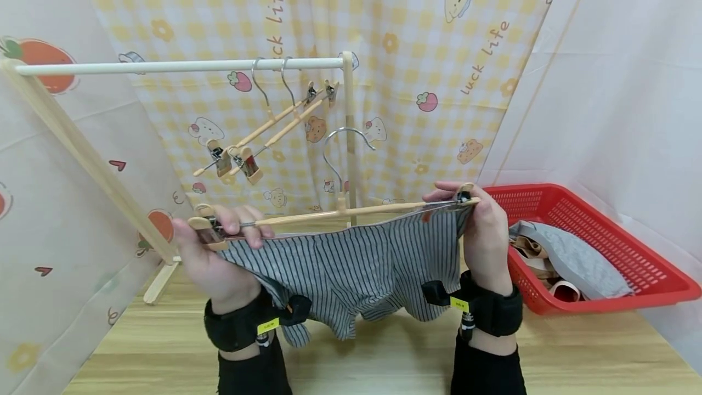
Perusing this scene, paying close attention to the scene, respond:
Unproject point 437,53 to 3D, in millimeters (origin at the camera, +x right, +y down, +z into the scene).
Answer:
(147, -284, 456)

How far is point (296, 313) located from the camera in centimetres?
28.7

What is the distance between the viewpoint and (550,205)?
0.661 m

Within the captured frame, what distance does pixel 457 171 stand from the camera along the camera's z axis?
64.3 centimetres

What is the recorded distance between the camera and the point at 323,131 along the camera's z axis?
0.593 meters

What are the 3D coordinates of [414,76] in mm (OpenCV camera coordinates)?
(111, -250, 477)

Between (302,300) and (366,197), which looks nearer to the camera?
(302,300)

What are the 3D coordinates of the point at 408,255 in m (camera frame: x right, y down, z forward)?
(0.069, 0.085, 0.331)

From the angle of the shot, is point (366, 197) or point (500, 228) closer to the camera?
point (500, 228)

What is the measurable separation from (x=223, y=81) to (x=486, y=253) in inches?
21.92

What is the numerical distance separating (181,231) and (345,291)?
20.6 cm

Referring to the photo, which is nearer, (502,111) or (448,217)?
(448,217)

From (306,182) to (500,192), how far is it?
0.509m

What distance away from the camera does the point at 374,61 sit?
0.512 m

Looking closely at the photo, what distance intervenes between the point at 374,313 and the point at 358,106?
1.458ft

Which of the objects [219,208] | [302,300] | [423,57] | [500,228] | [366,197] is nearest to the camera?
[219,208]

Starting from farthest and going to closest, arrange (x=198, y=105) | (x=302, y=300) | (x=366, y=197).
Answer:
(x=366, y=197) > (x=198, y=105) > (x=302, y=300)

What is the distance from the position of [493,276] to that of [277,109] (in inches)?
19.30

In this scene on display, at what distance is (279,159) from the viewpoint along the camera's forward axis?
0.615 meters

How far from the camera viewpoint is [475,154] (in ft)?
2.070

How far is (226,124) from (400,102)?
37.2 cm

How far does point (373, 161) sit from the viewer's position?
64.0 cm

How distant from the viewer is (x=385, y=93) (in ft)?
1.712
